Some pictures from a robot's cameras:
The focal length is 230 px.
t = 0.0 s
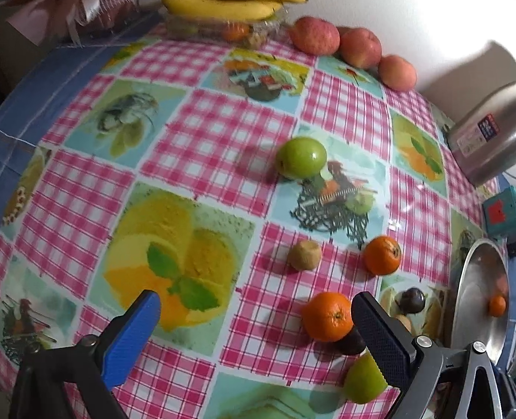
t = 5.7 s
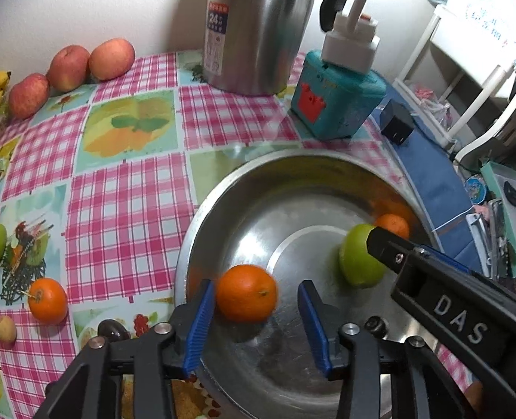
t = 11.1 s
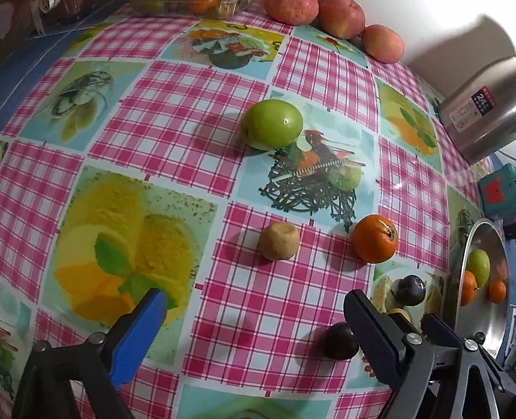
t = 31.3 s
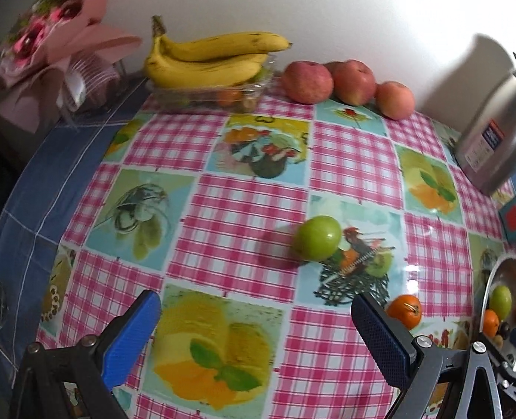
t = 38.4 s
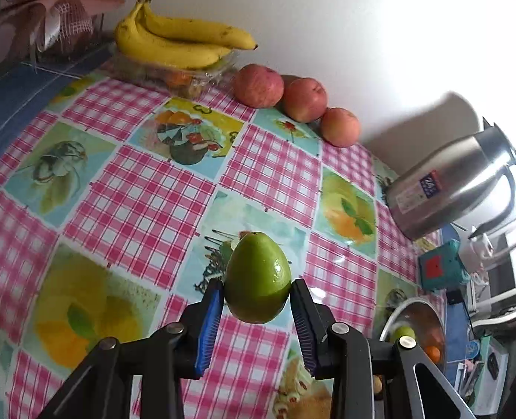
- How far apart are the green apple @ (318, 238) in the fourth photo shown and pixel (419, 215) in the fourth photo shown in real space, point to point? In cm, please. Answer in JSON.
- {"result_cm": 16.0}
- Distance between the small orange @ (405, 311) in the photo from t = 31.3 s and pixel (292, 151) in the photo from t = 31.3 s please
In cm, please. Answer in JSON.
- {"result_cm": 21.7}
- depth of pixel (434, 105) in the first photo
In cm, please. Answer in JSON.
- {"result_cm": 34.4}
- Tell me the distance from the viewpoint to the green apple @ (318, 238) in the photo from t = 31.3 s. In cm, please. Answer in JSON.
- {"result_cm": 18.9}
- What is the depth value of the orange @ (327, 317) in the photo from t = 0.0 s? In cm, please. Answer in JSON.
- {"result_cm": 14.2}
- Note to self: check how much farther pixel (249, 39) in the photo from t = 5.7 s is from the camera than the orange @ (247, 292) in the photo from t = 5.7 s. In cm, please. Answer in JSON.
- {"result_cm": 8.3}
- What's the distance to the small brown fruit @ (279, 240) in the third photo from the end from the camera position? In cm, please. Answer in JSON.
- {"result_cm": 13.5}
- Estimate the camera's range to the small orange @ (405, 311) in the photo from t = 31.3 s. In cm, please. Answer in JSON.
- {"result_cm": 15.9}
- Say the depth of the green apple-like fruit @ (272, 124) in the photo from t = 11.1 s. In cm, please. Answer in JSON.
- {"result_cm": 14.7}
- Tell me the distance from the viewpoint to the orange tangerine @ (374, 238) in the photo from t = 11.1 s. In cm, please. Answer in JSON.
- {"result_cm": 14.4}
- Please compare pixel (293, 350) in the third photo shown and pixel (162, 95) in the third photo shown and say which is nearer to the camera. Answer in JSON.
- {"result": "pixel (293, 350) in the third photo shown"}
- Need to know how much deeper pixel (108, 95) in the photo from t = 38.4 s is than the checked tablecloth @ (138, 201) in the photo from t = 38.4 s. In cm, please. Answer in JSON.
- {"result_cm": 3.8}
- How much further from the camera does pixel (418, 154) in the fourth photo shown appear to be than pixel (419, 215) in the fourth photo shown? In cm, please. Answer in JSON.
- {"result_cm": 5.0}
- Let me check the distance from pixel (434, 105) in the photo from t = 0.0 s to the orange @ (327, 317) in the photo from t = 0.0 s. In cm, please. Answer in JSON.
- {"result_cm": 48.6}
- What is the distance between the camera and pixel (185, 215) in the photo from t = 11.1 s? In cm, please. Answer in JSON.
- {"result_cm": 14.9}
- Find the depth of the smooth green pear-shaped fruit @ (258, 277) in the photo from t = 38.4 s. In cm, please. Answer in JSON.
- {"result_cm": 10.0}
